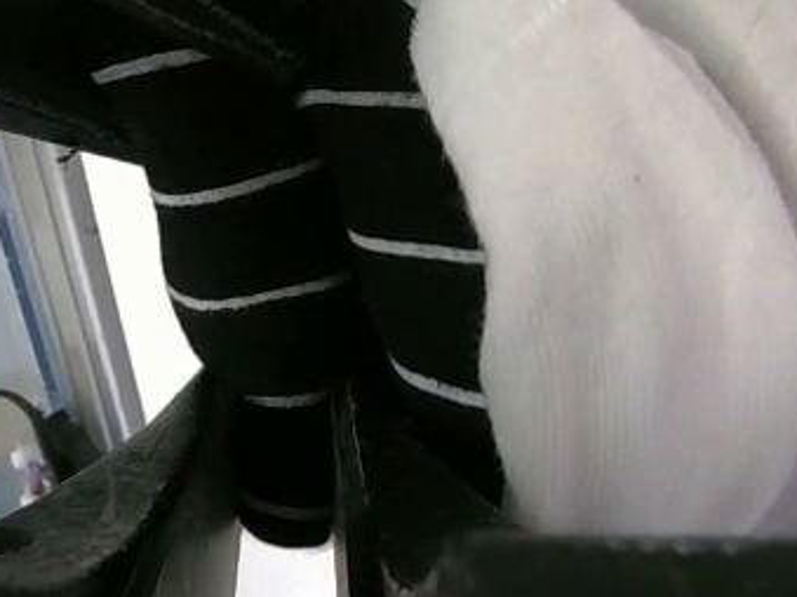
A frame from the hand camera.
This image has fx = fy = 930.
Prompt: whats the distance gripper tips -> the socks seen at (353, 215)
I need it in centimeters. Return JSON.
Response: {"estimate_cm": 4}

